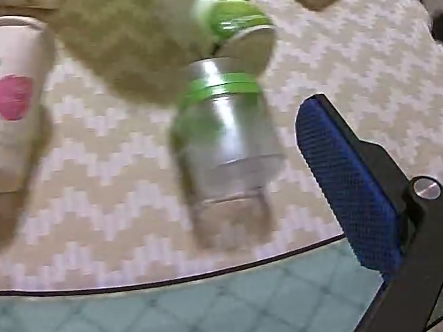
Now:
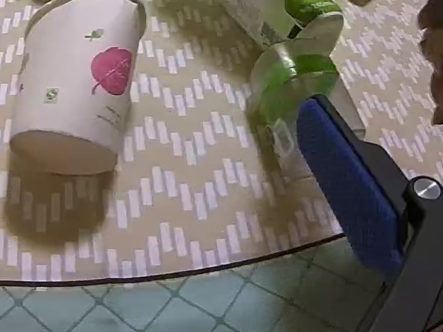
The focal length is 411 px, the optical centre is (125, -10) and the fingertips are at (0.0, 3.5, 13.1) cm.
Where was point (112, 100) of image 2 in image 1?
[8, 125]
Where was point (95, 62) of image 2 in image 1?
out of view
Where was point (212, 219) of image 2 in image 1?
[121, 240]
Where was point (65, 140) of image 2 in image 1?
out of view
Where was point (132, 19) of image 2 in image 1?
[32, 47]
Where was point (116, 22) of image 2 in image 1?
[15, 50]
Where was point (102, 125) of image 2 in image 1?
out of view
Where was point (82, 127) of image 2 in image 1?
out of view
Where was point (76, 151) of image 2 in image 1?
out of view
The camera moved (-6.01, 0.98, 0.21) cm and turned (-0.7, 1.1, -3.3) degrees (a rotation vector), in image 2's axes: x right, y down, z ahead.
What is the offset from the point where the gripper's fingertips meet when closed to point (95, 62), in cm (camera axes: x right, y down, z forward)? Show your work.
Match in image 1: out of view, so can't triangulate
Estimated depth: about 19.4 cm
Right of the camera = (x - centre x) * depth / focal length = (95 - 125) * 19.4 / 411 = -1.4 cm
Down from the camera = (y - centre y) * depth / focal length = (62 - (-10)) * 19.4 / 411 = 3.4 cm
From the fingertips = (right, down, depth) - fingertips = (-1.4, 3.4, 19.4) - (0.0, 3.5, 13.1) = (-1.4, -0.1, 6.3) cm
Between the fingers? no
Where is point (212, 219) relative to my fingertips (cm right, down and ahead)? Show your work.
Match in image 1: (121, 240)
Lens distortion: too large to triangulate
Estimated depth: about 19.1 cm
Right of the camera: about 4.7 cm
Down from the camera: about 12.2 cm
From the fingertips = (right, down, depth) - fingertips = (4.7, 12.2, 19.1) - (0.0, 3.5, 13.1) = (4.7, 8.7, 6.0) cm
Between the fingers? no
